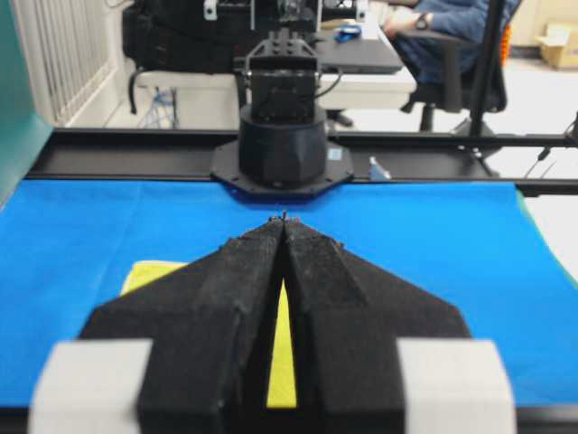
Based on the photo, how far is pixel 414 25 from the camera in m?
2.07

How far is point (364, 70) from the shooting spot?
134.5 cm

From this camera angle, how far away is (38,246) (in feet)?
2.27

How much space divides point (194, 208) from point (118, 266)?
647 mm

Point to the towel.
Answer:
[282,363]

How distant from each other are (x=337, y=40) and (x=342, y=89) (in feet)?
1.01

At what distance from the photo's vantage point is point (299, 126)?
2.526ft

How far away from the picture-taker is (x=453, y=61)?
194.9 centimetres

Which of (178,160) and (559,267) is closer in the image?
(559,267)

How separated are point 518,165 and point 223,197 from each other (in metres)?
0.47

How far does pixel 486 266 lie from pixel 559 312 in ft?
0.08

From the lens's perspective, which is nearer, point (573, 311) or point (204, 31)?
point (573, 311)

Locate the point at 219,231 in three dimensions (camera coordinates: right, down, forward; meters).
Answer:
(-0.074, 0.022, 0.717)

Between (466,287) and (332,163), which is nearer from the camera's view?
(466,287)

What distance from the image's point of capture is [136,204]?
2.547 feet

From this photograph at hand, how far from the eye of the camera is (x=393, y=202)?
2.558 feet

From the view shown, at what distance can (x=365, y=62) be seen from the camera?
1352 millimetres

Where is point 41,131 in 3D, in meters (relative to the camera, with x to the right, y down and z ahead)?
(-0.380, -0.131, 0.921)
